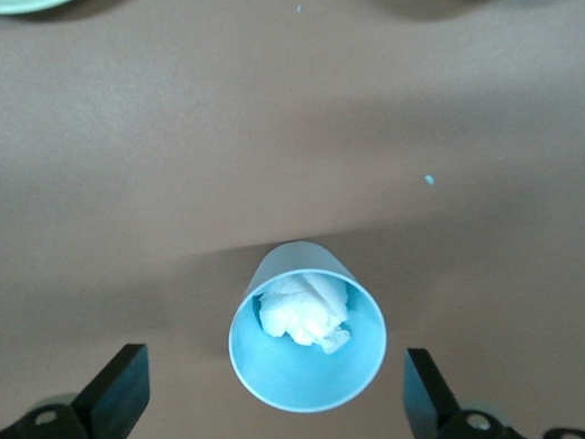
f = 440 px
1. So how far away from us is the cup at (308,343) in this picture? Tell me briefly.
I'd say 26.2 cm.
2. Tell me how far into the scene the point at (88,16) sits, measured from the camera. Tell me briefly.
It's roughly 24.9 cm from the lens.
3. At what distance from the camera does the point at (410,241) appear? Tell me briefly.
29.0 cm.
